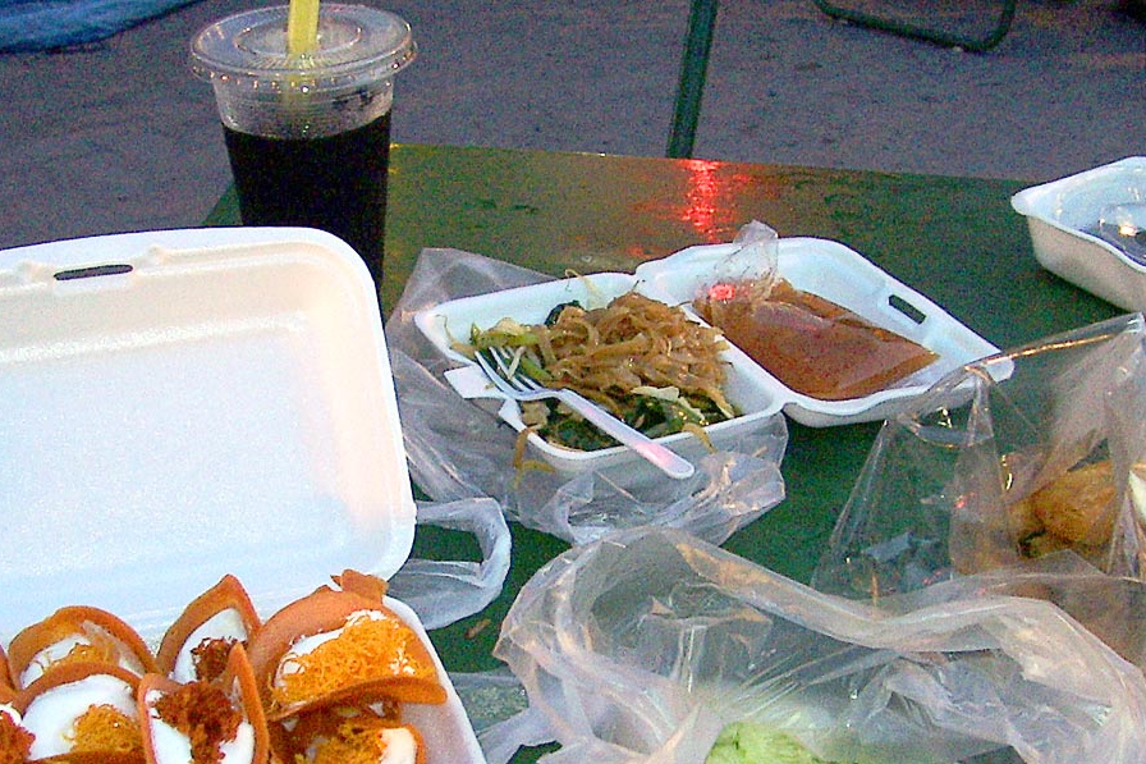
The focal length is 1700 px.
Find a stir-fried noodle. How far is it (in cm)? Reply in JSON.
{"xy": [619, 366], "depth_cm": 72.1}
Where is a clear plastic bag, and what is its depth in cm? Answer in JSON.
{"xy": [542, 494], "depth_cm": 67.9}
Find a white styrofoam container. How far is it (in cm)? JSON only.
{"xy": [748, 375], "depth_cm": 72.3}
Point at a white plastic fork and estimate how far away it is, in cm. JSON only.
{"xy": [587, 408], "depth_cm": 70.0}
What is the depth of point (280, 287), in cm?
64.1
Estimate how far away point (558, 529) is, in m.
0.666
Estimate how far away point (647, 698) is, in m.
0.561
